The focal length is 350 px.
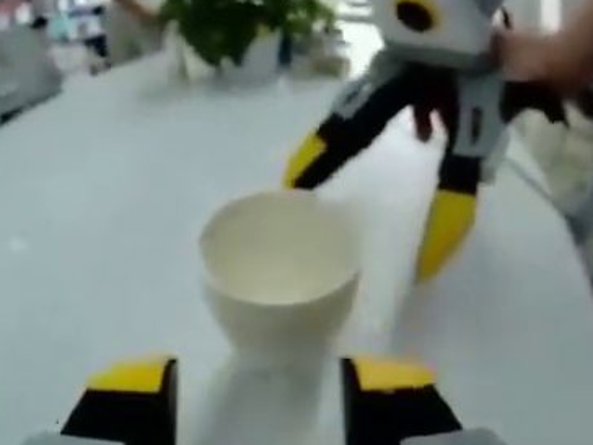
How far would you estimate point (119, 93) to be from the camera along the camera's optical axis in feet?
2.483

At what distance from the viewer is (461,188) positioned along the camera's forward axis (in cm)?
20.3

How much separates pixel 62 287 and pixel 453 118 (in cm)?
35.2

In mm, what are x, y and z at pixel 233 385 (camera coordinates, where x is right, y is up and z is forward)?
(-38, -107, 208)

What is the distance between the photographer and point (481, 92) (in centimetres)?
19.5

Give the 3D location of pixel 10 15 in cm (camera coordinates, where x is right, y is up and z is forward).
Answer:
(-375.9, 283.4, 283.9)

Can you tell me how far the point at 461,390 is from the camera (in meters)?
0.199

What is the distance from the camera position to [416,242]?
31.8cm

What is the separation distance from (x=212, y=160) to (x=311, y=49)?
18.44 inches

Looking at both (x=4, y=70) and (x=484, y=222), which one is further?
(x=4, y=70)

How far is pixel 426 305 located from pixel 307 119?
0.380 meters

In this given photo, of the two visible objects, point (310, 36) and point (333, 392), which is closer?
point (333, 392)

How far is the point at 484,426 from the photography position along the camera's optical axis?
175mm

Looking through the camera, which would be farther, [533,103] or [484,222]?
[484,222]

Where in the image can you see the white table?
(20,300)

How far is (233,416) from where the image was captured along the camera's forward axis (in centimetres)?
19.0

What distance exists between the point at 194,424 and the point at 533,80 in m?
0.321

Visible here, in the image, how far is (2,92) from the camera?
1.617 metres
